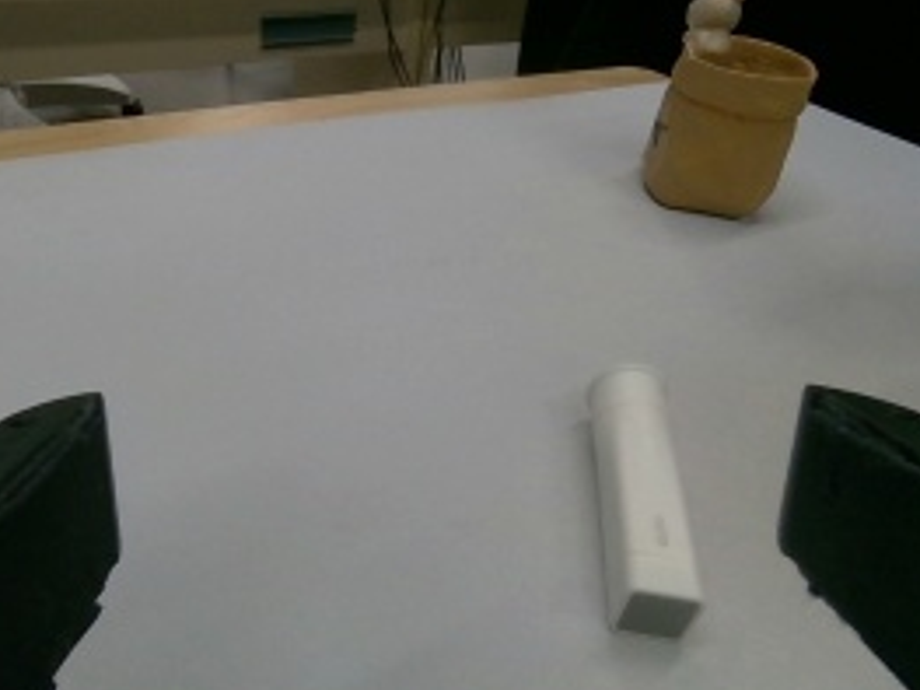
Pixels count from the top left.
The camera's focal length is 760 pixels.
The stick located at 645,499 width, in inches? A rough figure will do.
1 in.

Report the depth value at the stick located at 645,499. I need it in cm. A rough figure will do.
21 cm.

